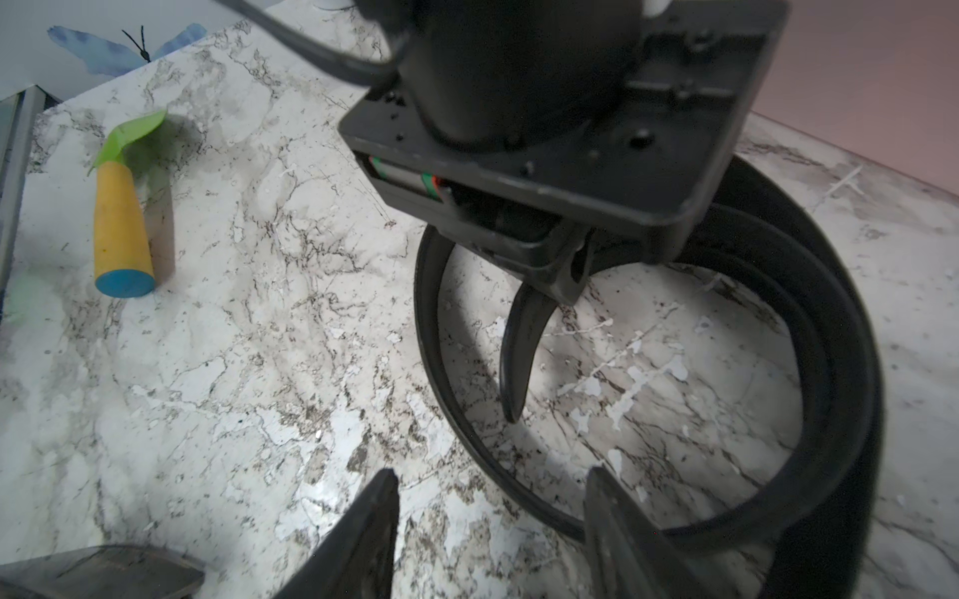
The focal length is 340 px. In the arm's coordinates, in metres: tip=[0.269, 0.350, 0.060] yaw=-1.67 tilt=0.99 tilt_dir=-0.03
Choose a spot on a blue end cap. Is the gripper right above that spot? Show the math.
Blue end cap: at (118, 283)
Going straight down, the gripper lands at: (497, 493)
Error right in the image: about -0.226 m
Error up in the image: about 0.103 m
Image right, in the arm's axes = (cos(yaw), sin(yaw)) = (cos(-1.67), sin(-1.67)) = (-0.099, -0.995)
Image up, in the arm's axes = (-sin(yaw), cos(yaw)) = (0.995, -0.099)
Move = error right * image right + error up * image up = -0.226 * (-0.099, -0.995) + 0.103 * (0.995, -0.099) = (0.125, 0.215) m
New position = tip + move = (0.269, 0.350) + (0.125, 0.215) = (0.394, 0.565) m
Distance to move = sqrt(0.125^2 + 0.215^2) = 0.249 m
Lined up (within 0.02 m)? 0.249 >= 0.02, so no
